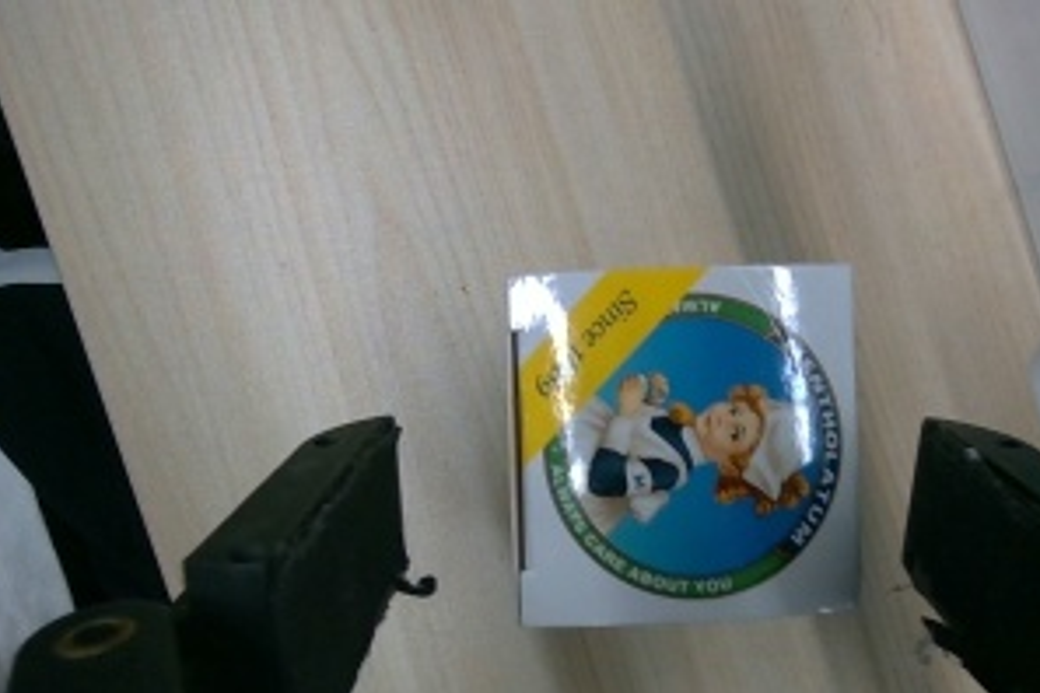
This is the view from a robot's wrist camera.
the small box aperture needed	5.1 centimetres
